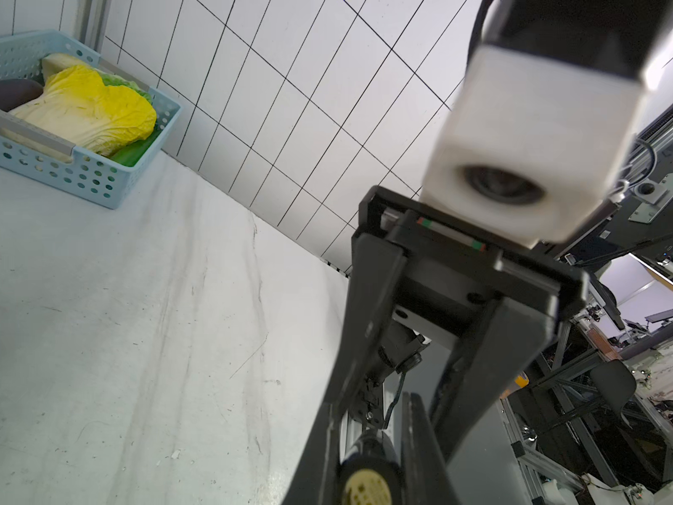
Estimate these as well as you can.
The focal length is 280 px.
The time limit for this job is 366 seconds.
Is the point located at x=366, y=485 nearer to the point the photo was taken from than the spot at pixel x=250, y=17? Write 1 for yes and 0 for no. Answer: 1
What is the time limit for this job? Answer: 366 seconds
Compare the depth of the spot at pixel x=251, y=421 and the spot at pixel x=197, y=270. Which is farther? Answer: The more distant is the spot at pixel x=197, y=270.
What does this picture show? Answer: A black gripper is seen close up above a white marble-look counter, with a basket of vegetable-like items near a tiled wall.
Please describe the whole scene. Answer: A dark robot gripper reaches over a pale, marble-look countertop beside a wall of white tiles. A light blue plastic basket holding what look like vegetables sits at the upper left. On the right, the background shows metal frames and equipment in a workshop-like room.
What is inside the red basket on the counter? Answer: The basket is light blue, not red; it holds vegetable-like items.
